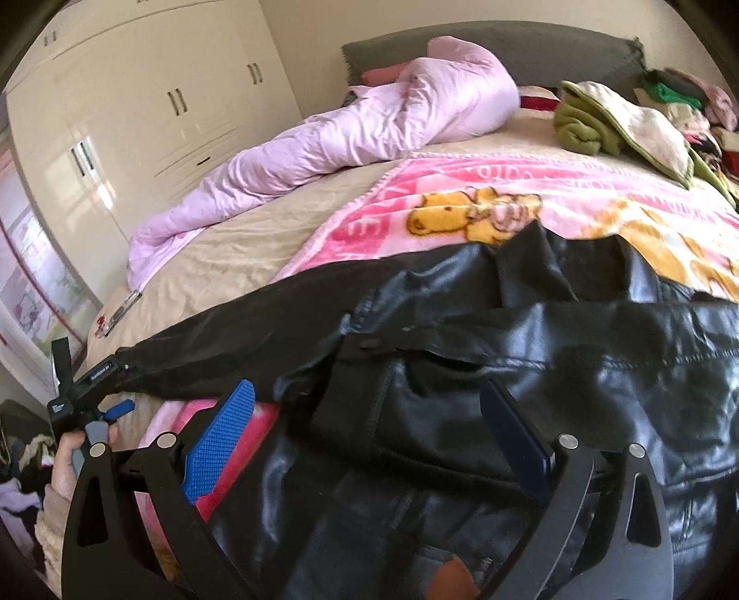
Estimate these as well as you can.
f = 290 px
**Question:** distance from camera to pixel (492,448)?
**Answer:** approximately 5.7 inches

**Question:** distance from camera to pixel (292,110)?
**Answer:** approximately 85.1 inches

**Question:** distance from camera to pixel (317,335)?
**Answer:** approximately 9.5 inches

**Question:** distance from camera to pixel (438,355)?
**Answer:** approximately 7.3 inches

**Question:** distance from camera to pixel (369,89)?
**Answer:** approximately 29.2 inches

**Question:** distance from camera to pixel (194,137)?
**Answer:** approximately 58.7 inches

